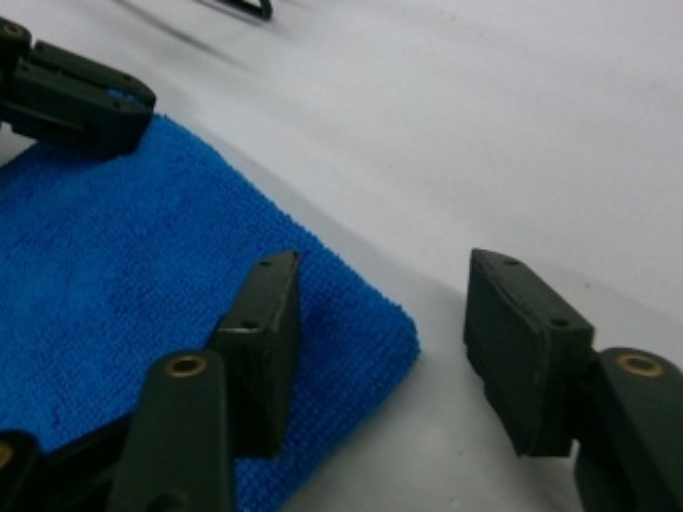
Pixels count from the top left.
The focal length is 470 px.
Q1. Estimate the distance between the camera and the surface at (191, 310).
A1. 10.9 centimetres

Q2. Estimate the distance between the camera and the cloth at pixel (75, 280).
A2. 12.8 centimetres

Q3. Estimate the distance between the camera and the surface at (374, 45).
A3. 17.5 centimetres

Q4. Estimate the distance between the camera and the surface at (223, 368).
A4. 6.5 centimetres

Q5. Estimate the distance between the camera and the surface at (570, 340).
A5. 6.5 centimetres

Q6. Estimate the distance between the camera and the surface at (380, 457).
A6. 10.7 centimetres

